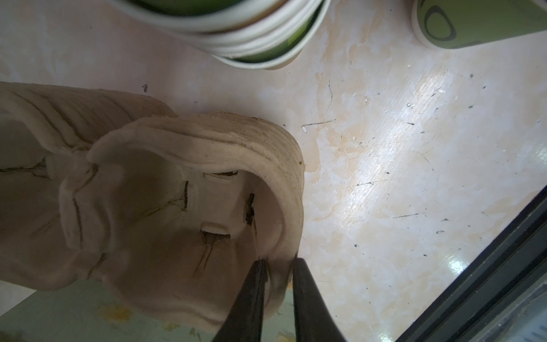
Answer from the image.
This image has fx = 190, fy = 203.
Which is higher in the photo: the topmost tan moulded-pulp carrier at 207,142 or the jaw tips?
the topmost tan moulded-pulp carrier at 207,142
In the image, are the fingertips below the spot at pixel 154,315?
no
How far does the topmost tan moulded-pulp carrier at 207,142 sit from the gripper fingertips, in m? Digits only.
0.067
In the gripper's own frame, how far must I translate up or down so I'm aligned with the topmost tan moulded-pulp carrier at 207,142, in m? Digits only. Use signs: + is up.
0.060
